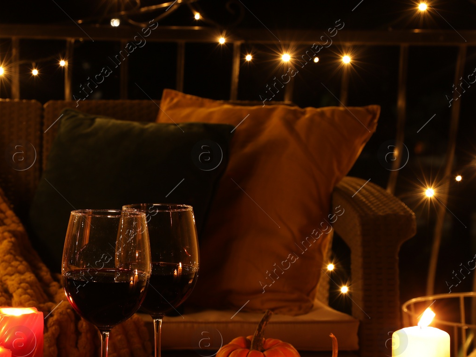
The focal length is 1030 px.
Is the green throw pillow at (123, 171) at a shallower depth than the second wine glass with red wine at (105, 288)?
nope
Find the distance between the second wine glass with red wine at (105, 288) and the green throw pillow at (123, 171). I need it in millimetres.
754 mm
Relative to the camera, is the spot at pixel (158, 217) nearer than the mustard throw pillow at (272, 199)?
yep
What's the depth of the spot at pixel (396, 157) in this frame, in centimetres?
249.0 cm
